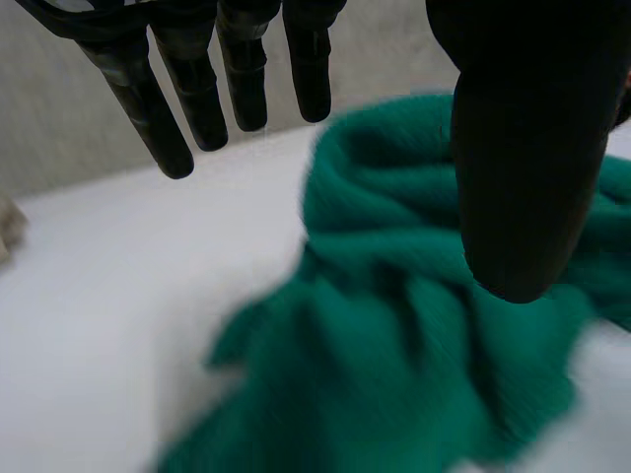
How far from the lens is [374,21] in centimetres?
76.1

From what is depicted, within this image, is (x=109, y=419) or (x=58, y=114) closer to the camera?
(x=109, y=419)

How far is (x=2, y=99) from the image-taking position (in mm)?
590

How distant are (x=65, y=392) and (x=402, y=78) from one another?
818 mm

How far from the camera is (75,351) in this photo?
276 mm

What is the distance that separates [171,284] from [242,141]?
48.5cm

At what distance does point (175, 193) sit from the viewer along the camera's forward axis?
537mm

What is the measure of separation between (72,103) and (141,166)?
0.14 meters

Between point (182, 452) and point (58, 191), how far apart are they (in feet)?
2.04

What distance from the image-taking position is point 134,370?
0.25 m

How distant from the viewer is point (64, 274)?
0.38 metres

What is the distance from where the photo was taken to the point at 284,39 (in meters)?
0.71

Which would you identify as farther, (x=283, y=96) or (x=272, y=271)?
(x=283, y=96)

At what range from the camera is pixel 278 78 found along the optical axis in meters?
0.73

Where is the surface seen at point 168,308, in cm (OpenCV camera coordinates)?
(-11.6, 5.4, 30.2)

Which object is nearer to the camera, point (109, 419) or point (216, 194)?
point (109, 419)

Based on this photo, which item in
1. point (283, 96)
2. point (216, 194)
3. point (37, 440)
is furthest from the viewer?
point (283, 96)

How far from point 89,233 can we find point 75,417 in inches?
11.40

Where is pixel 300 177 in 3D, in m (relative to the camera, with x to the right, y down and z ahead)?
(-0.022, -0.082, 0.512)

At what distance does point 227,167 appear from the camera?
620mm

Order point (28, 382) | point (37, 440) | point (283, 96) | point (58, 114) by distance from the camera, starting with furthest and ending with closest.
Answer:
point (283, 96) > point (58, 114) > point (28, 382) > point (37, 440)

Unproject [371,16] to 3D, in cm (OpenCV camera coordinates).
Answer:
(10.7, -44.0, 75.5)

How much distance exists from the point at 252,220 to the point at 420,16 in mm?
648
